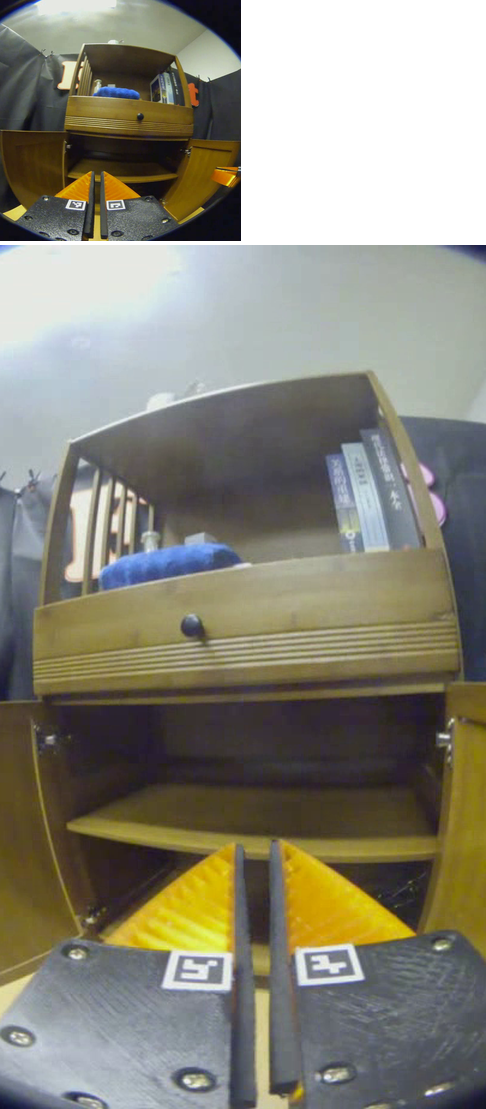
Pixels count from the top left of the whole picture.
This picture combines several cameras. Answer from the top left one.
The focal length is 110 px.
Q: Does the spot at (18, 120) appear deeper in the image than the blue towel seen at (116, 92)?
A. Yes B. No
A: A
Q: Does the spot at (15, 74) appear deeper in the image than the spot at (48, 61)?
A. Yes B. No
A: B
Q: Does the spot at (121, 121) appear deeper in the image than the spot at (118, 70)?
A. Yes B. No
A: B
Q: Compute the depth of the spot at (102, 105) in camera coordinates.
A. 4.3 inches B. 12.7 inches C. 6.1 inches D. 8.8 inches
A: B
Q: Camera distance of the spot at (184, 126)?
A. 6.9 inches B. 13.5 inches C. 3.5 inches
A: B
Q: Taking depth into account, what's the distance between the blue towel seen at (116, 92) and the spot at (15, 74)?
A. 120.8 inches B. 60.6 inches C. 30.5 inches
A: C
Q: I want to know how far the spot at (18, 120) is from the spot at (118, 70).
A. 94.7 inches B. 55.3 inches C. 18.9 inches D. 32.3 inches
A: D
